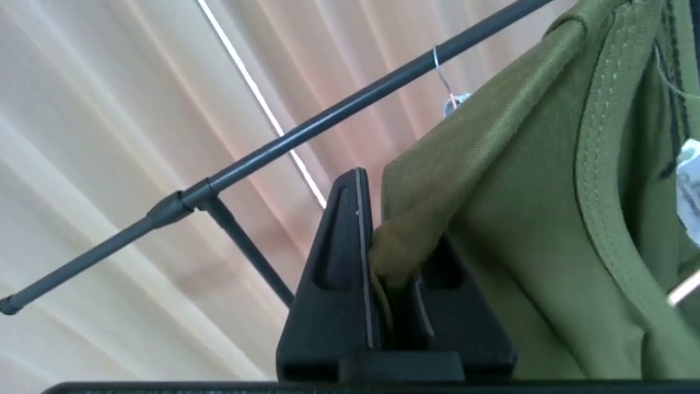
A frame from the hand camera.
> Depth of the spot at pixel x=415, y=35 from the viewer?
A: 28.6 cm
B: 43.2 cm
C: 65.4 cm
C
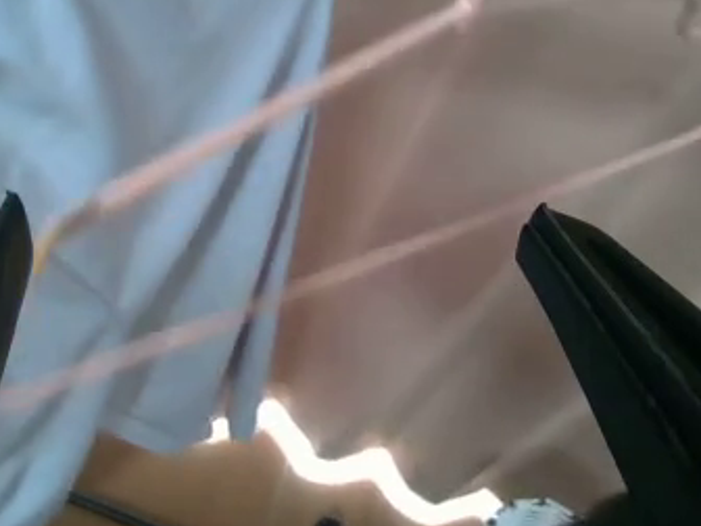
> Depth of the spot at pixel x=543, y=378 from the viewer?
A: 133.2 cm
B: 83.6 cm
B
